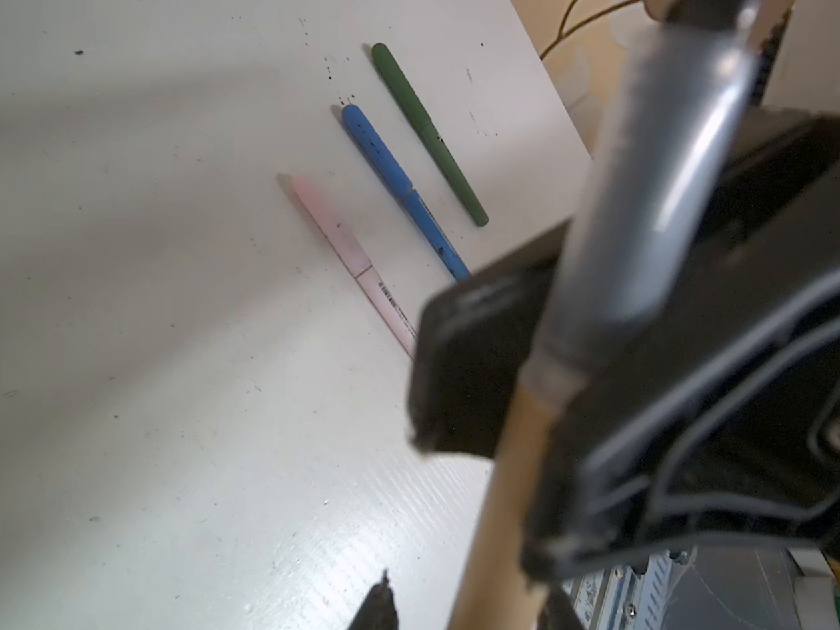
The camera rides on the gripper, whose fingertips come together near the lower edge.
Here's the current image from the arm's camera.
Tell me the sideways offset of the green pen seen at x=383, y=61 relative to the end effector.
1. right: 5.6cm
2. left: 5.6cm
2. left: 5.6cm

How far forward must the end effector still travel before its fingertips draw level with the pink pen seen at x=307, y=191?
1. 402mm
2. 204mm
2. 204mm

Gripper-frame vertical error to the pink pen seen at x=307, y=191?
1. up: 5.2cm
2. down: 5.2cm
1. up: 5.2cm

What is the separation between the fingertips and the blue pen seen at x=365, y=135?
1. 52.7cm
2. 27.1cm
2. 27.1cm

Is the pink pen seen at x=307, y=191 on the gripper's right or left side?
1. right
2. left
2. left

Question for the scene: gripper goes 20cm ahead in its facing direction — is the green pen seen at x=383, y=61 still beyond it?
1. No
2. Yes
2. Yes

